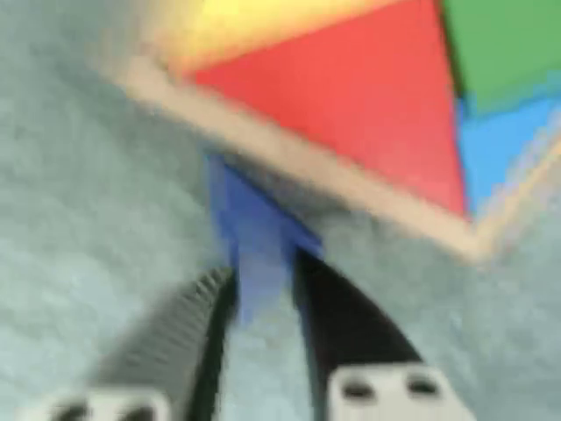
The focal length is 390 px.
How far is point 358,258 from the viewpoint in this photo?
128 millimetres

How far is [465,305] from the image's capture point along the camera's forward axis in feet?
0.443

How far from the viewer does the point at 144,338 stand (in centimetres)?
9.0

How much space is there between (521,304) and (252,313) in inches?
3.61

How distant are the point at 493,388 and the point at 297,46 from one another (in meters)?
0.143

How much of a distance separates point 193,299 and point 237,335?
44mm

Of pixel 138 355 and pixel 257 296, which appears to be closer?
pixel 138 355

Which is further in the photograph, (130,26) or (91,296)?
(91,296)

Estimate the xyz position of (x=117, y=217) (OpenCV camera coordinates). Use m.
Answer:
(-0.050, 0.002, 0.123)

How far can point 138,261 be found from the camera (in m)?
0.130

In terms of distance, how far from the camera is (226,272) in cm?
11.6

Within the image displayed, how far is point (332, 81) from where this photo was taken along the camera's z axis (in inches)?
3.88

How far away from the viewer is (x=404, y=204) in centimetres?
11.3

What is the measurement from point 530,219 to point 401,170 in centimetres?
4.6

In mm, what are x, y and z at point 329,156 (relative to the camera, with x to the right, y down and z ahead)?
(14, -15, 107)

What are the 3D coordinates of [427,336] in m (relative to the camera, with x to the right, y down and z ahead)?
(0.052, 0.044, 0.141)

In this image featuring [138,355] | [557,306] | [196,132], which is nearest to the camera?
[138,355]

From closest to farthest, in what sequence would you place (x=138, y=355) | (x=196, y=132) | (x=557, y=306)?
1. (x=138, y=355)
2. (x=196, y=132)
3. (x=557, y=306)

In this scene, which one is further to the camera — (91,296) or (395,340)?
(91,296)

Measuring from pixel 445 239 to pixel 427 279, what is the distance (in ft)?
0.064

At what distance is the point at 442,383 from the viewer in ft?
0.248

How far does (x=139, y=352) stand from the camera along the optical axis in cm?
8.6
